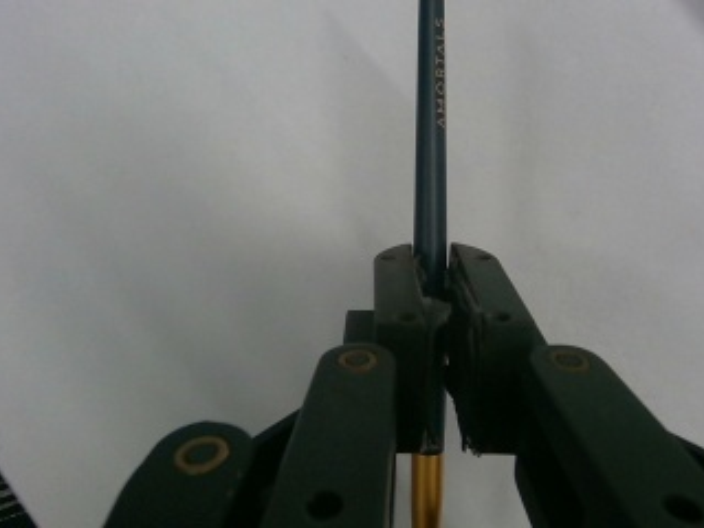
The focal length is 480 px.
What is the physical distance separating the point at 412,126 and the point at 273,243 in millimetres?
57

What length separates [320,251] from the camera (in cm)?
15.2

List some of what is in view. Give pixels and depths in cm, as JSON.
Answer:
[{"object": "thin dark blue pencil", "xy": [427, 113], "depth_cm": 9.8}]

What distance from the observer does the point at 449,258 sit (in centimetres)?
10.6

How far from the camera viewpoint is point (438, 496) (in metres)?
0.094

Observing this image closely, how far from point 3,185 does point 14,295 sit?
1.45 inches

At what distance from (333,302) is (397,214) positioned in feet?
0.111

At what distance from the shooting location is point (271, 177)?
0.508 ft

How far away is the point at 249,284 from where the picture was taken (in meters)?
0.155

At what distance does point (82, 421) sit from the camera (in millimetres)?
161

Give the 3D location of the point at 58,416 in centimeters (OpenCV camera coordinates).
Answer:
(-9.5, 5.0, 16.2)

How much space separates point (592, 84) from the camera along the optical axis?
0.466ft

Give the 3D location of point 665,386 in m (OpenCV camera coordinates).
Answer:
(0.094, 0.037, 0.136)

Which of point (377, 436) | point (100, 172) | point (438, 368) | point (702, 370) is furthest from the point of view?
point (100, 172)

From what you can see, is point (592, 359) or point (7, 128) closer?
point (592, 359)

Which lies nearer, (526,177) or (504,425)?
(504,425)

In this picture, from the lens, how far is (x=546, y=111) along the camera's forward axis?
0.144 meters

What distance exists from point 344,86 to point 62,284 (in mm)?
112
